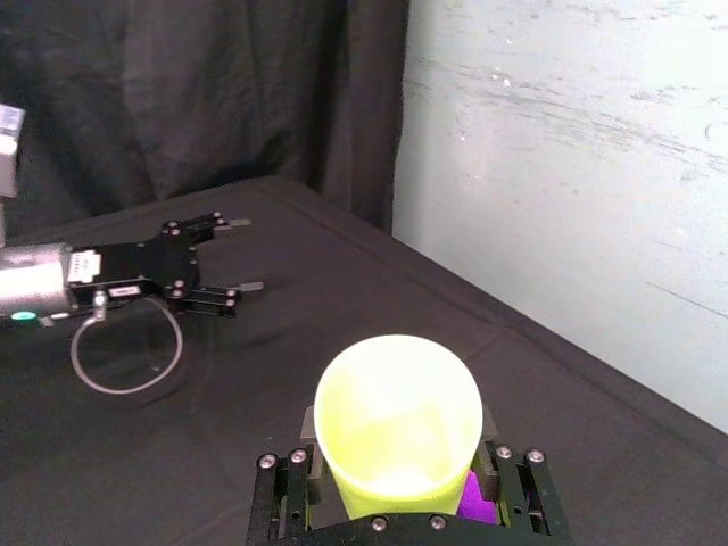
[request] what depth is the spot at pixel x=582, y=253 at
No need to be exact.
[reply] around 71 cm
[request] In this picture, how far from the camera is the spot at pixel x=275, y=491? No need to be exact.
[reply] around 15 cm
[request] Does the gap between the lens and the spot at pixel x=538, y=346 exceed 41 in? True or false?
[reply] false
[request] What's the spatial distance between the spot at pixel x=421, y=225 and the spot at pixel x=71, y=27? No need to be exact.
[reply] around 71 cm
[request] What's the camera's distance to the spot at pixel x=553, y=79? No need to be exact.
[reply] around 66 cm
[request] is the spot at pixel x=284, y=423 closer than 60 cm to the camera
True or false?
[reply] true
